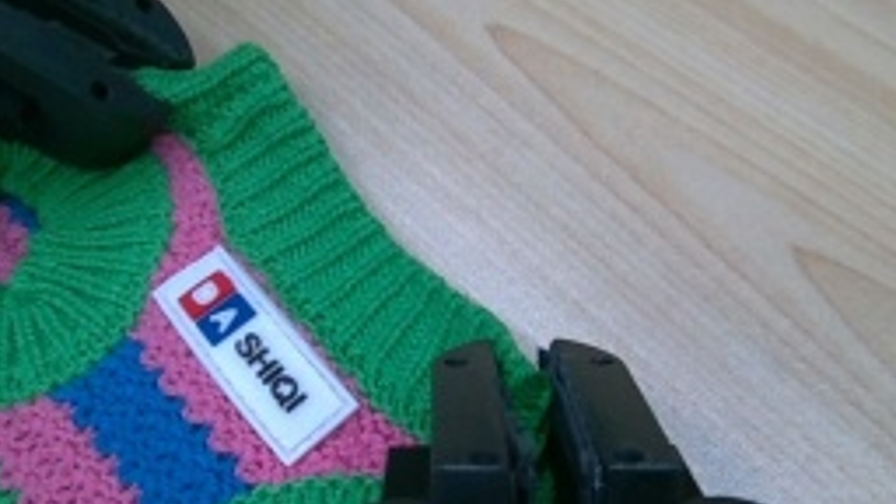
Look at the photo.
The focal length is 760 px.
Input: Point to a white label, then give the depth in cm.
Output: (253, 355), 11 cm
